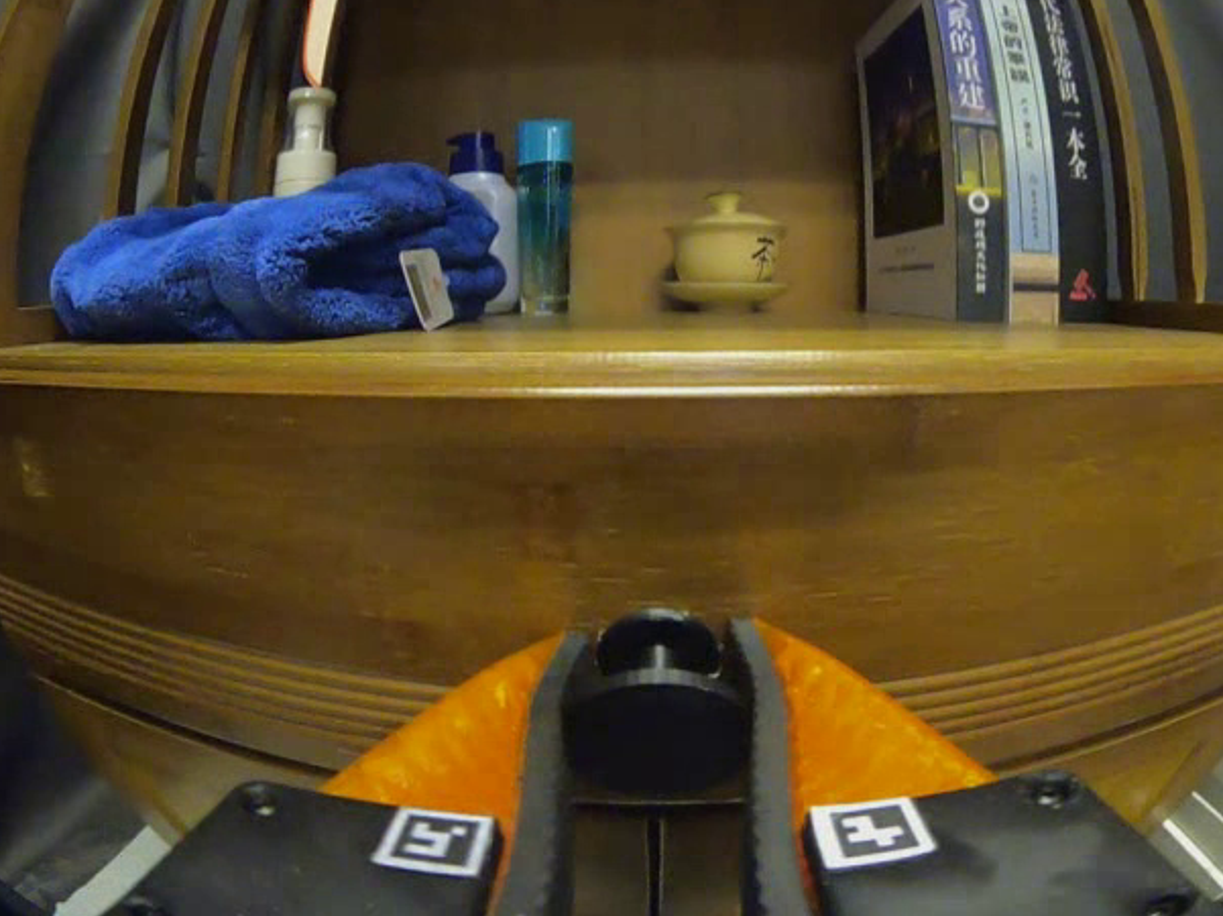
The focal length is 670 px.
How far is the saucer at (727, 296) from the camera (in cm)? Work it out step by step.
Physical size ≈ 7.1 cm
Opposite edges: (670, 293), (776, 295)
Size in pixels = √((776 - 670)² + (295 - 293)²) = 106 px
Distance = focal length × physical size / size in pixels = 670 × 7.1 / 106 = 44.9 cm
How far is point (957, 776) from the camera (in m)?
0.077
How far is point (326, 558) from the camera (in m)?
0.151
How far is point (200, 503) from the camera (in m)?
0.148
